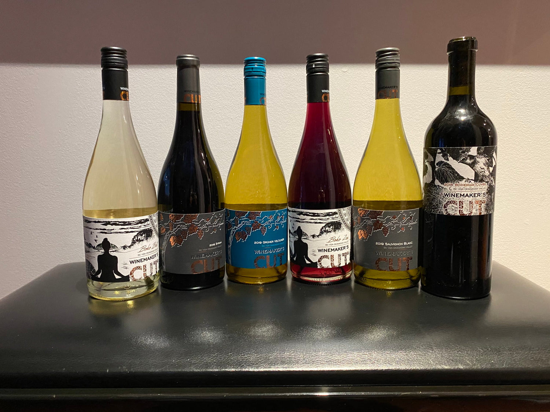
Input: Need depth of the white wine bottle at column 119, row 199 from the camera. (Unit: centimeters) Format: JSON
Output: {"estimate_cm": 60}
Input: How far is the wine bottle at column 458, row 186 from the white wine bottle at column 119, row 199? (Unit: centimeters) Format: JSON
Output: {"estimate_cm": 41}
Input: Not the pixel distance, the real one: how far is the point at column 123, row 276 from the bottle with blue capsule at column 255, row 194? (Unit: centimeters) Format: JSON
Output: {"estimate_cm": 21}
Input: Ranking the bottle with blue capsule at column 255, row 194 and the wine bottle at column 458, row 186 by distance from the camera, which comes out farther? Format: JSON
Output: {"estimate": "bottle with blue capsule"}
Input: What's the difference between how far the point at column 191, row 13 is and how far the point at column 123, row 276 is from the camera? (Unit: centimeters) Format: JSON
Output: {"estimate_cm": 17}
